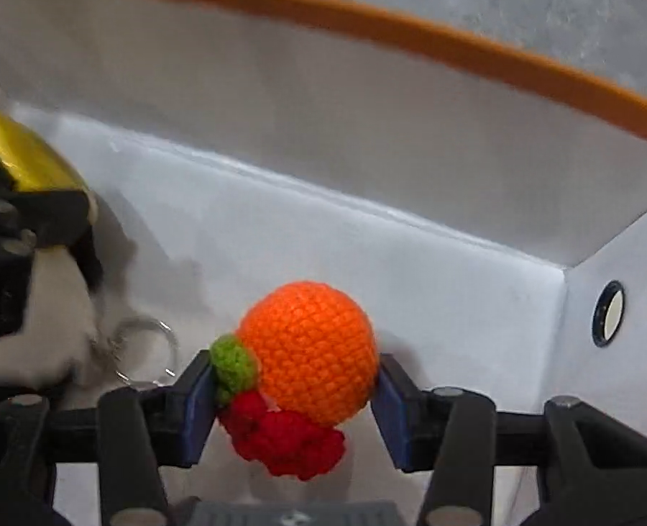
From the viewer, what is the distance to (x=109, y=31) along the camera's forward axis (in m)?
0.152

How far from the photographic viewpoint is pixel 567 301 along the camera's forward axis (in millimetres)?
195

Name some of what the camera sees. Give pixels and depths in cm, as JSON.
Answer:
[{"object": "knitted orange ball", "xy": [307, 350], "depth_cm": 12.4}]

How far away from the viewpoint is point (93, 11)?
144 millimetres

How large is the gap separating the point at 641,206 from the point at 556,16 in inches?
30.44

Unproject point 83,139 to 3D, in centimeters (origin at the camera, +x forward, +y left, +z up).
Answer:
(23.2, 11.2, 5.7)

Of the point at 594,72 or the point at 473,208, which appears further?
the point at 594,72

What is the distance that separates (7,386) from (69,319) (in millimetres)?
33

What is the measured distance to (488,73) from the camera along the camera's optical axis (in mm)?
121

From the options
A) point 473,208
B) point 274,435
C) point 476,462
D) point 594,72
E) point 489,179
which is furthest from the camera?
point 594,72

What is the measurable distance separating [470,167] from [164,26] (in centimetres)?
10.2

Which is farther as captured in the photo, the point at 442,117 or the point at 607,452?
the point at 442,117

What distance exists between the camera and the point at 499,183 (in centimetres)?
16.5

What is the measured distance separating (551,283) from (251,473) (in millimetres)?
141

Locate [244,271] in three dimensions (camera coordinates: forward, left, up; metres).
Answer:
(0.215, 0.032, -0.004)

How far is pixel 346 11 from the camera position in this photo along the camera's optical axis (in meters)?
0.119

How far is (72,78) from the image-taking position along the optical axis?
7.47 inches

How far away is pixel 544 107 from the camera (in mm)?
124
